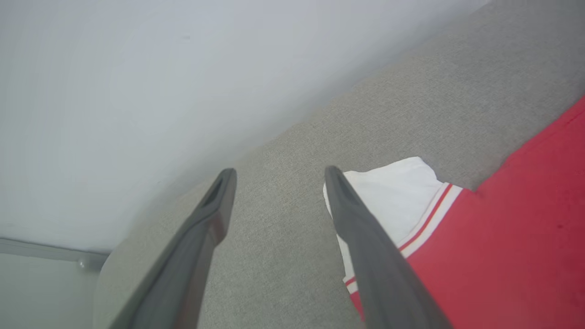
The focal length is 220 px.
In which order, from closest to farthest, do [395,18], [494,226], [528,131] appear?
[494,226] < [528,131] < [395,18]

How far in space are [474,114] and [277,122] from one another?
1.235 ft

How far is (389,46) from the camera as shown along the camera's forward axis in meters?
0.494

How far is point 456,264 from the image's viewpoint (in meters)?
0.219

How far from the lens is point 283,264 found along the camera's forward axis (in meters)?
0.265

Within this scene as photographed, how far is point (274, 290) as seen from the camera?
0.829 ft

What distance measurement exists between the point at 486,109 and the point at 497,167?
0.092 meters

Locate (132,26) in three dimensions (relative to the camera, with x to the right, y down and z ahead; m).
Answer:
(-0.223, -0.184, 0.303)

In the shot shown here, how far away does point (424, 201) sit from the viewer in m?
0.256

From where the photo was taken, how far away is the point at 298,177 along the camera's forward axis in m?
0.323

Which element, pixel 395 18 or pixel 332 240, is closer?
pixel 332 240

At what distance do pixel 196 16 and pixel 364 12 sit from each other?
30.0cm

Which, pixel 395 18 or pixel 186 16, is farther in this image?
pixel 395 18

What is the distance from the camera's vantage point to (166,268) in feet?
0.203

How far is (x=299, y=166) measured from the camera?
13.14 inches

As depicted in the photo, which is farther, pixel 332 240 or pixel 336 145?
pixel 336 145

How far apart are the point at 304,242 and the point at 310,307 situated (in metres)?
0.067

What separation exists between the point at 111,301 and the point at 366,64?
638 mm

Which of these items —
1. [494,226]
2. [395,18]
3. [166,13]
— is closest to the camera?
[494,226]

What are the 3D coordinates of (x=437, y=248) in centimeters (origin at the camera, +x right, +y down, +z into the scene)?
(15.3, 9.6, 23.1)

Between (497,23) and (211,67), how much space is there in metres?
0.530

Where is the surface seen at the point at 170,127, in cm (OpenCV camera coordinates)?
(-23.4, -5.9, 43.1)

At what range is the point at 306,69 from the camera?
1.533 ft
